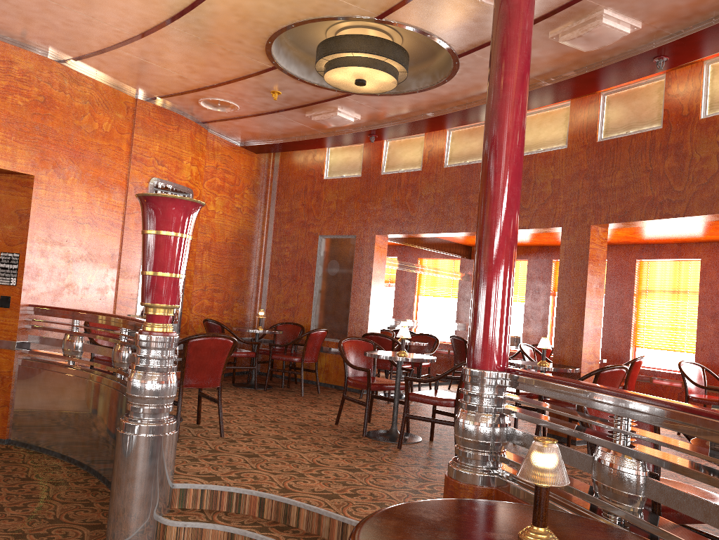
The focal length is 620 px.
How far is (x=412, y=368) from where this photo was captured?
7.73 m

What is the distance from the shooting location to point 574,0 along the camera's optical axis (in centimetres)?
404

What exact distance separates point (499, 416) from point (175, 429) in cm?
181

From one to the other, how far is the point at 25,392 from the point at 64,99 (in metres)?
2.77

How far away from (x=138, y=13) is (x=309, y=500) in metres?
3.81

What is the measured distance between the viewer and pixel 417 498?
145 inches

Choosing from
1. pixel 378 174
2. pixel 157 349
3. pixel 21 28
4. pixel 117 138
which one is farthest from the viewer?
pixel 378 174

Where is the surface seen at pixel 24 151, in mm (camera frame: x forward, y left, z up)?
(5640, 3037, 1150)

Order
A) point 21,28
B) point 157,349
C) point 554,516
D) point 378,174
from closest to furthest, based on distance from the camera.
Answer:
point 554,516 → point 157,349 → point 21,28 → point 378,174

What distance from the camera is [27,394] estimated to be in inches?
220

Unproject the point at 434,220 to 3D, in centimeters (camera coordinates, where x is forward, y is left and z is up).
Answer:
(745, -89, 70)

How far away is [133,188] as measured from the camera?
677 cm

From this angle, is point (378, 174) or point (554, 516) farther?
point (378, 174)

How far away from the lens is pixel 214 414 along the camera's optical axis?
5769mm

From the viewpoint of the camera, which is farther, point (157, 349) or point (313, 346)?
point (313, 346)

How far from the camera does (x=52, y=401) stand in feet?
17.8

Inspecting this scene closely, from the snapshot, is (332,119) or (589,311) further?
(332,119)

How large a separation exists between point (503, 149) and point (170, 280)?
1.92 metres

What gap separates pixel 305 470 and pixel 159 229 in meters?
1.83

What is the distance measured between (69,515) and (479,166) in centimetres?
521

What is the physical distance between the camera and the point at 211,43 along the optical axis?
17.2 ft

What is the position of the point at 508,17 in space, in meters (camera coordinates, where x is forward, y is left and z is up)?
(3.09, -0.74, 1.29)

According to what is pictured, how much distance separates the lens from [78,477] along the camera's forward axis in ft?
15.9
